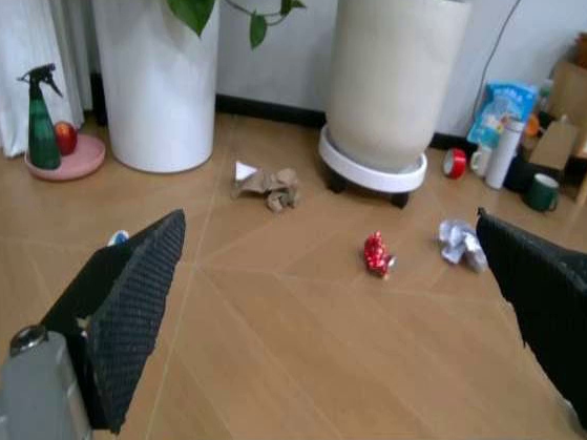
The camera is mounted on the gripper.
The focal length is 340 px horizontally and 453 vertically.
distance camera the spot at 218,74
147.6cm

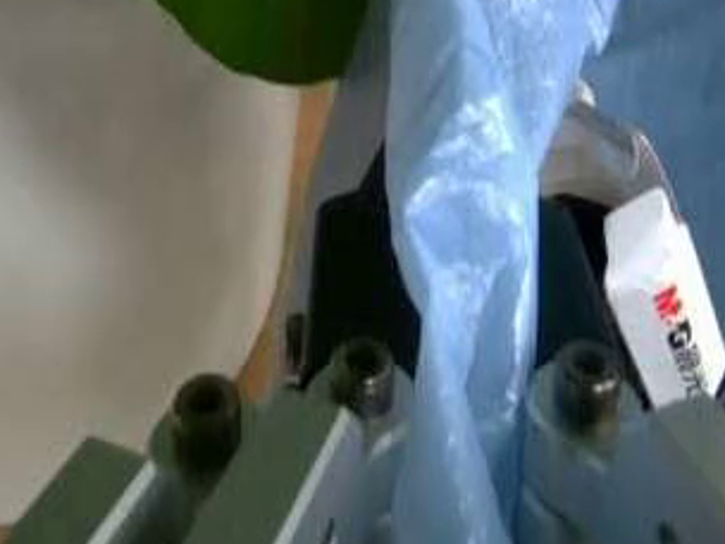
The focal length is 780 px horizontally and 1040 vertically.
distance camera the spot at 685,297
17.6cm

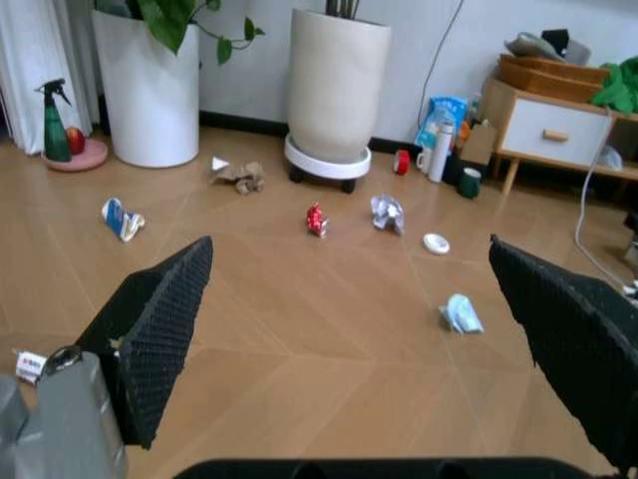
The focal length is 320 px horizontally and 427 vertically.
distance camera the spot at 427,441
63.4cm

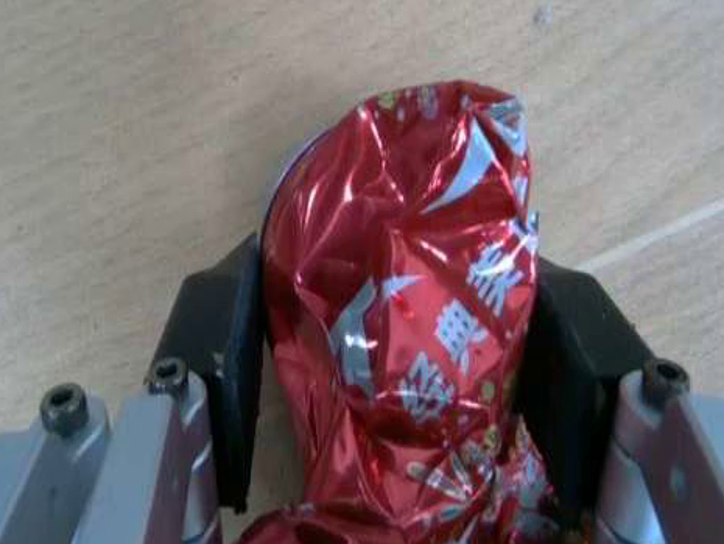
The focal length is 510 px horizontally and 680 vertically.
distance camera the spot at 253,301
11.2cm

